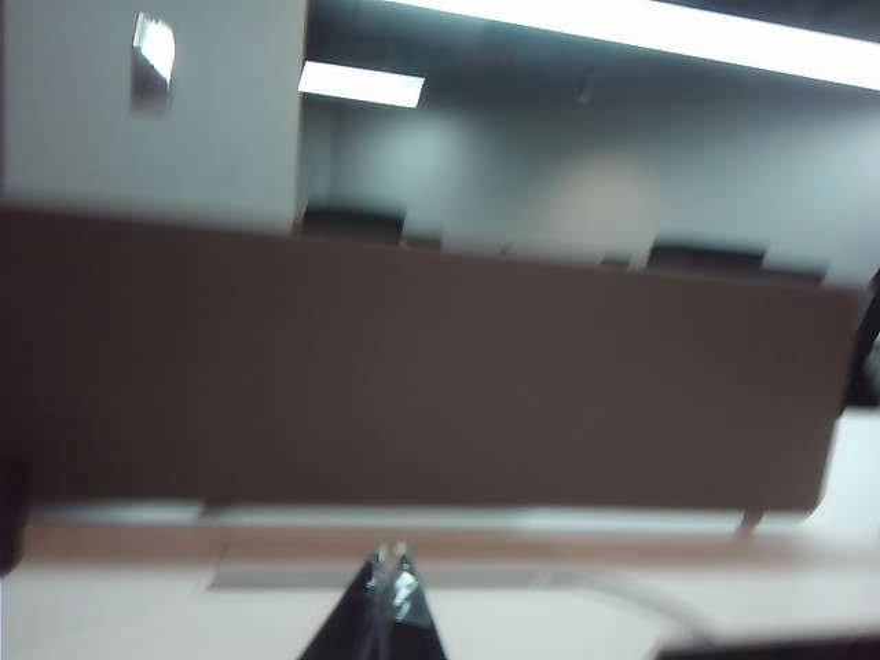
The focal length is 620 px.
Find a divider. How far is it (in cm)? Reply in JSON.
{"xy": [414, 363], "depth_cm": 70.3}
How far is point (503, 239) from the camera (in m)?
3.020
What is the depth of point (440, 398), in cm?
71.8
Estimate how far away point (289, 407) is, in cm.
70.1
